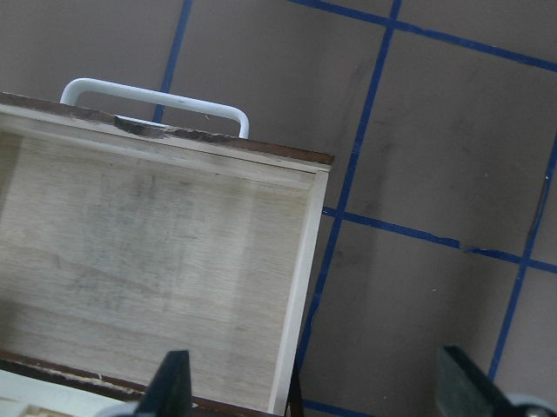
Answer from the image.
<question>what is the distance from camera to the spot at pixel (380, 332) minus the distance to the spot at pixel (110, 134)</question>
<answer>Roughly 14.7 centimeters.</answer>
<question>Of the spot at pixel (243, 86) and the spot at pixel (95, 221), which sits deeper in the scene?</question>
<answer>The spot at pixel (243, 86).</answer>
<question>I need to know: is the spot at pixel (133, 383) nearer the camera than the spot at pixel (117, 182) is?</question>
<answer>Yes.</answer>
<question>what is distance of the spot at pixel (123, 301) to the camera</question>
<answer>Roughly 36.6 centimeters.</answer>
